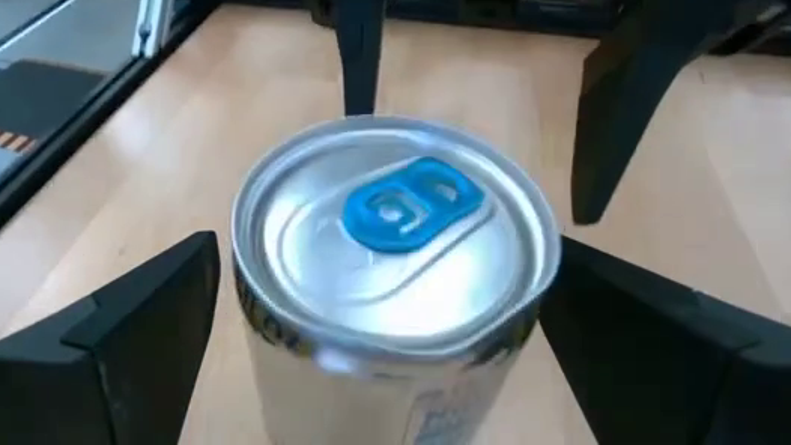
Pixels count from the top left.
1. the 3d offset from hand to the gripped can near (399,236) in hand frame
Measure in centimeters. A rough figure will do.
right: 0, up: 2, back: 3
